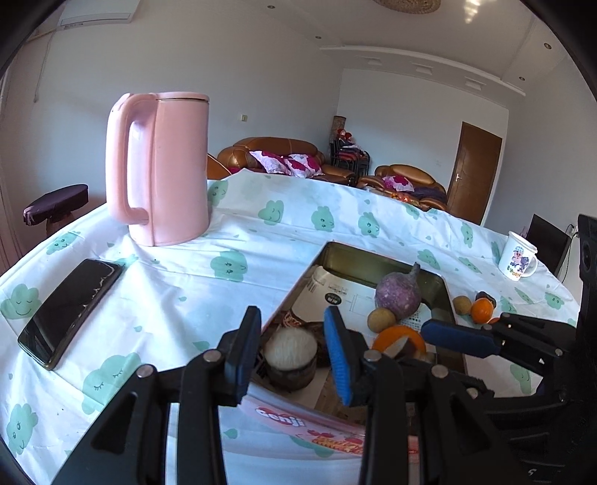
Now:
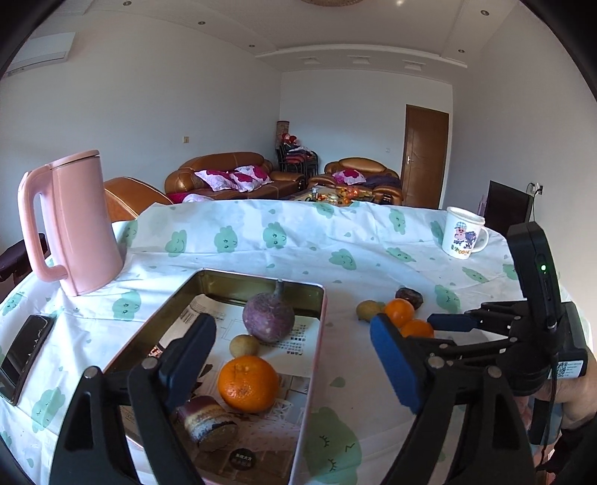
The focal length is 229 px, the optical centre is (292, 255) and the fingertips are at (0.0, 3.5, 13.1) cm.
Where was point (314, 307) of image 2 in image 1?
[425, 294]
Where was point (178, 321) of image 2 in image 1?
[306, 290]
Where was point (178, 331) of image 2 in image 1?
[306, 300]
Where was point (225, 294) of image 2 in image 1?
[343, 269]
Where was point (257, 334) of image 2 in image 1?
[395, 309]
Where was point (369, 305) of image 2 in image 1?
[465, 300]
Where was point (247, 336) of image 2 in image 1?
[386, 310]
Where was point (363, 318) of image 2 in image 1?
[458, 310]
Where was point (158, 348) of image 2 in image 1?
[290, 314]
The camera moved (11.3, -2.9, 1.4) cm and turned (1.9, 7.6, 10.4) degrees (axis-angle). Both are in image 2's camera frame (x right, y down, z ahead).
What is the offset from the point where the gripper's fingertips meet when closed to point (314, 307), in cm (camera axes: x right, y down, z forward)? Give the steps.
Same point in image 1: (425, 294)
Lens distortion: too large to triangulate
Depth ≈ 24.7 cm
Right of the camera ≈ 2.5 cm
Down from the camera ≈ 5.8 cm
Offset = (right, down, depth) - fingertips = (2.5, 5.8, 24.7) - (0.0, 3.5, 13.1) = (2.5, 2.3, 11.6) cm
If I closed now, would that point be between the fingertips? no
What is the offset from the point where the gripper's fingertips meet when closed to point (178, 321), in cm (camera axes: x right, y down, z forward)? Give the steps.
Same point in image 1: (306, 290)
Lens distortion: too large to triangulate
Depth ≈ 21.8 cm
Right of the camera ≈ -12.2 cm
Down from the camera ≈ 7.2 cm
Offset = (right, down, depth) - fingertips = (-12.2, 7.2, 21.8) - (0.0, 3.5, 13.1) = (-12.2, 3.7, 8.7) cm
If I closed now, would that point be between the fingertips? no
